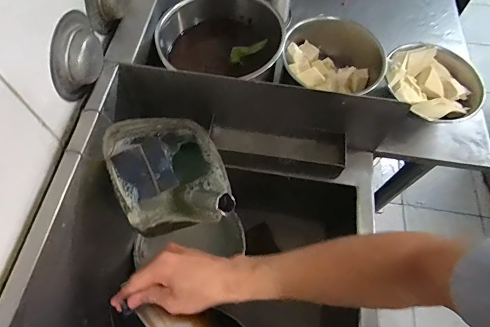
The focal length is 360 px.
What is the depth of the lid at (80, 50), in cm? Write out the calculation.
Edge pixels: (75, 10), (75, 101)
Actual size ≈ 11.0 cm
Size in pixels = 101 - 10 = 91 px
Distance from the camera = focal length × actual size / size in pixels = 360 × 11.0 / 91 = 43.5 cm
